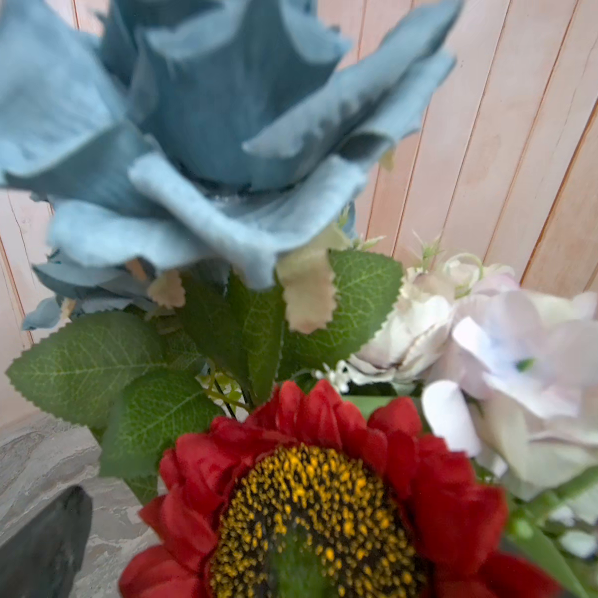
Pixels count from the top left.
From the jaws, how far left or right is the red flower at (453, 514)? right by 1.4 inches
